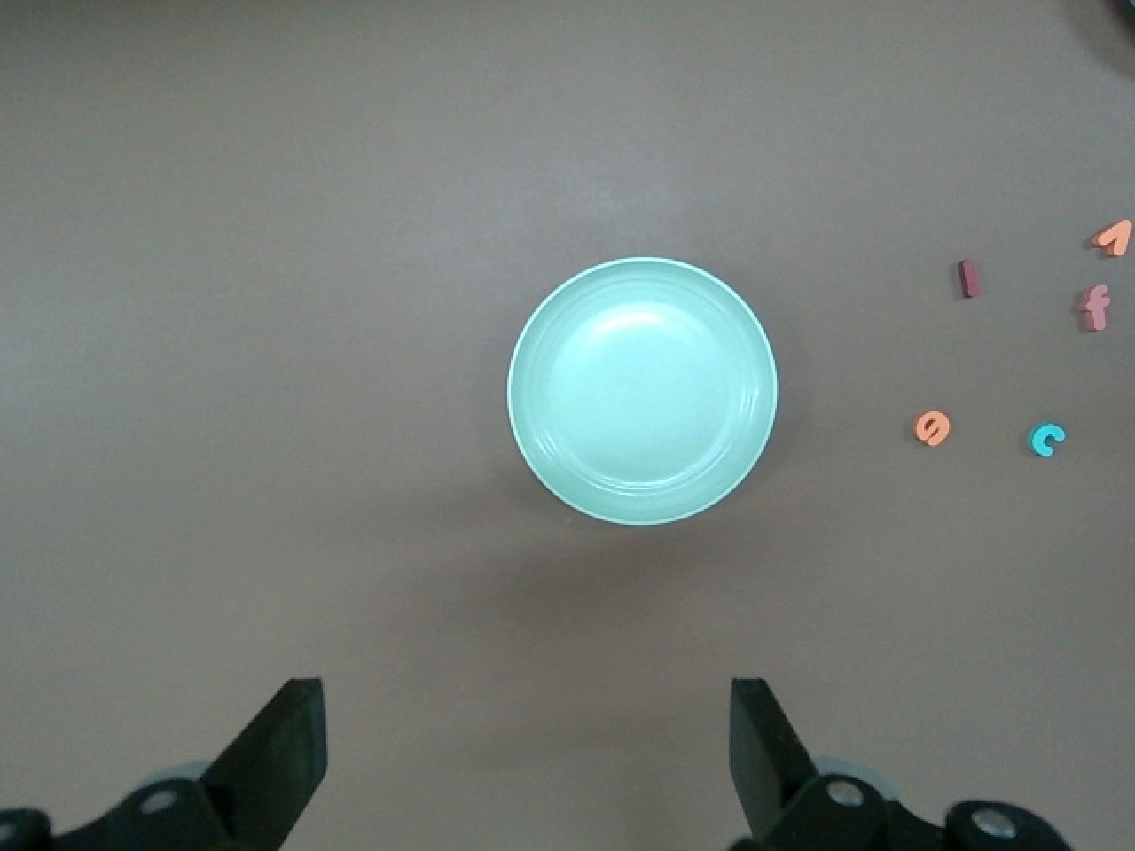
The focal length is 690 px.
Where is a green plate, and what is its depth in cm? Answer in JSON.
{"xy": [644, 367], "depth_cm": 51.9}
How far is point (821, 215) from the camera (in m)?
0.51
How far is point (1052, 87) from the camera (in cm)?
49.4
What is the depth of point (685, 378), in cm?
52.0
